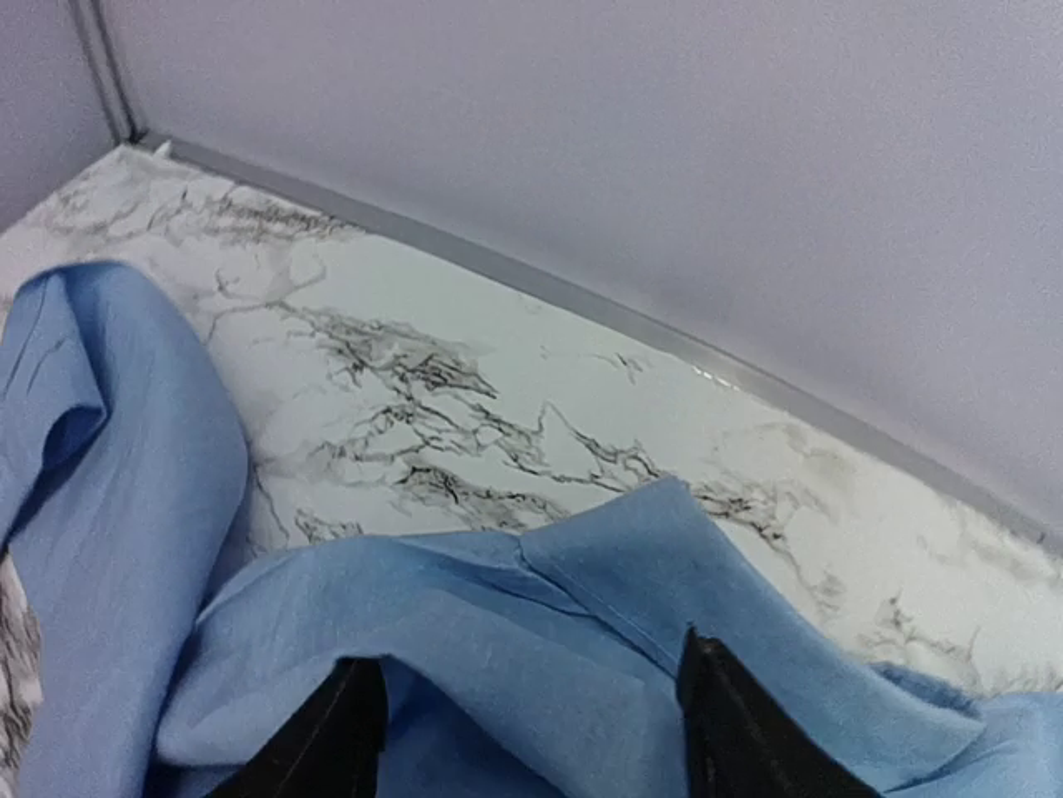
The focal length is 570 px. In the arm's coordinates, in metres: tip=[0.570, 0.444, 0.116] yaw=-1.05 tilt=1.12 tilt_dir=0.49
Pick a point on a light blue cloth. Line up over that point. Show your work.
Light blue cloth: pixel (529, 649)
Going straight down, the gripper lands at: (508, 719)
Gap right in the image ~ 0.007 m
Gap up in the image ~ 0.022 m
Image right, in the arm's axes = (cos(yaw), sin(yaw)) = (cos(-1.05), sin(-1.05)) = (0.498, -0.867)
Image up, in the arm's axes = (-sin(yaw), cos(yaw)) = (0.867, 0.498)
Move = gap right * image right + gap up * image up = 0.007 * (0.498, -0.867) + 0.022 * (0.867, 0.498) = (0.023, 0.005) m
Target = tip + move = (0.570, 0.444) + (0.023, 0.005) = (0.593, 0.449) m
Length of the move = sqrt(0.023**2 + 0.005**2) = 0.024 m
Already lined up (within 0.02 m)? 0.024 >= 0.02, so no
